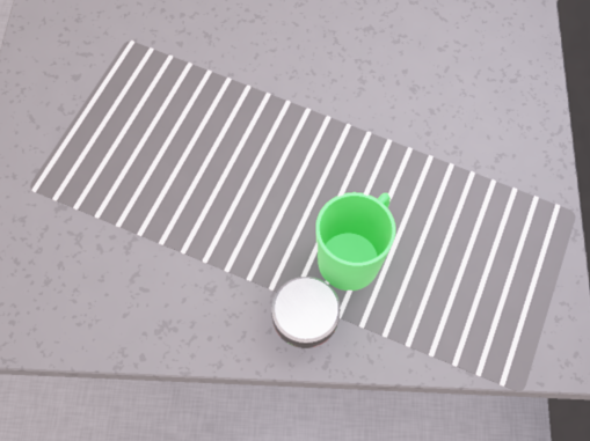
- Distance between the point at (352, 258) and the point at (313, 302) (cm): 9.2
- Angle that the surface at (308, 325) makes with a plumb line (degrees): 90
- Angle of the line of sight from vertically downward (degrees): 24
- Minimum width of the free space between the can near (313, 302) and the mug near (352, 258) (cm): 0.9
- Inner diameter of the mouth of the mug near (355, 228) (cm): 8.8
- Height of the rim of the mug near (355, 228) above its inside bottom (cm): 10.2
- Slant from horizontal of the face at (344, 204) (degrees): 87
